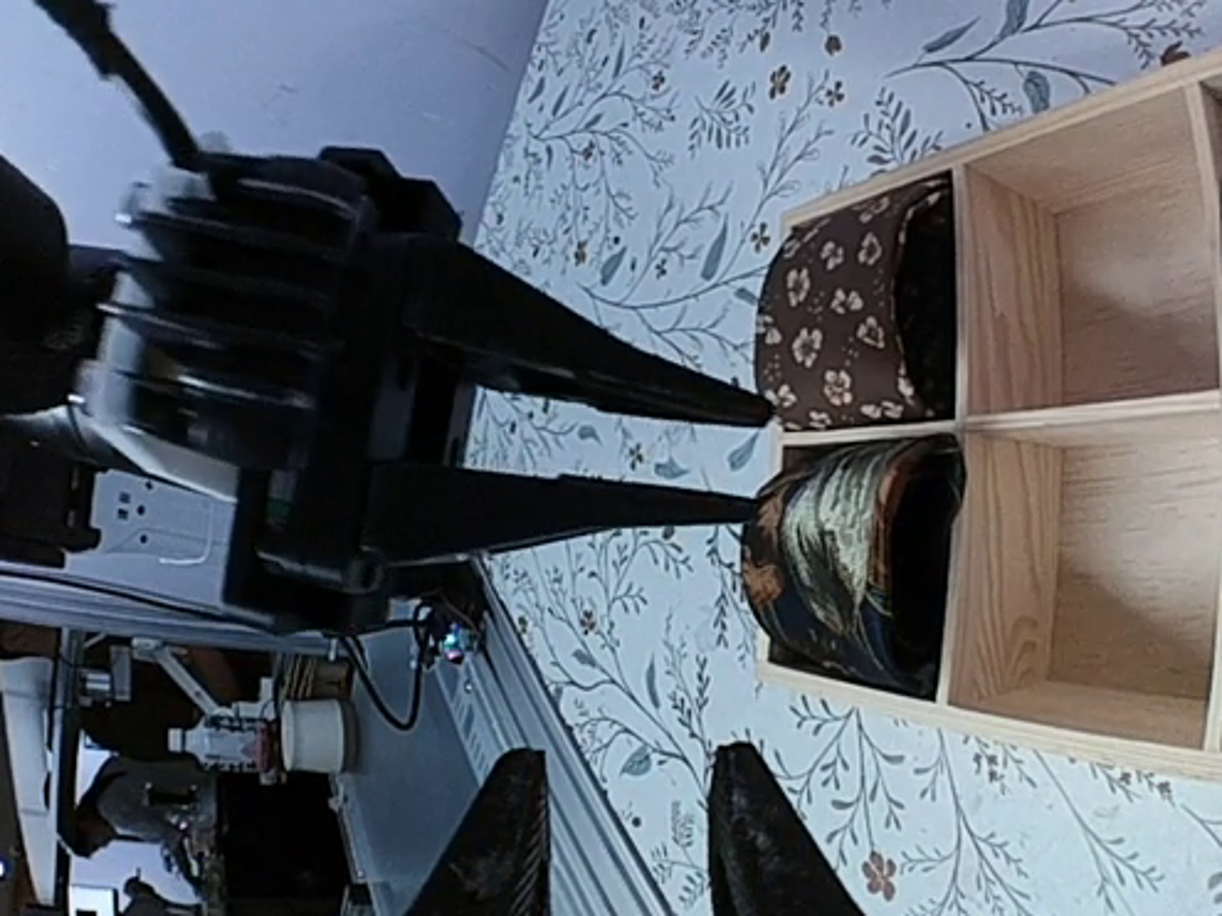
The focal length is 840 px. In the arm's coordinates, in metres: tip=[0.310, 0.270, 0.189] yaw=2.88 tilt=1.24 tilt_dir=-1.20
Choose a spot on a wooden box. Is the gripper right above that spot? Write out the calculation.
Wooden box: pixel (1173, 601)
Spot straight below the gripper: (1206, 666)
Gap right in the image ≈ -0.007 m
Gap up in the image ≈ 0.020 m
Image right, in the arm's axes = (cos(yaw), sin(yaw)) = (cos(2.88), sin(2.88)) = (-0.966, 0.259)
Image up, in the arm's axes = (-sin(yaw), cos(yaw)) = (-0.259, -0.966)
Move = gap right × image right + gap up × image up = -0.007 × (-0.966, 0.259) + 0.020 × (-0.259, -0.966) = (0.002, -0.021) m
New position = tip + move = (0.310, 0.270) + (0.002, -0.021) = (0.312, 0.249) m
Distance to move = √(0.002² + (-0.021)²) = 0.021 m
Lined up (within 0.02 m)? 0.021 ≥ 0.02, so no
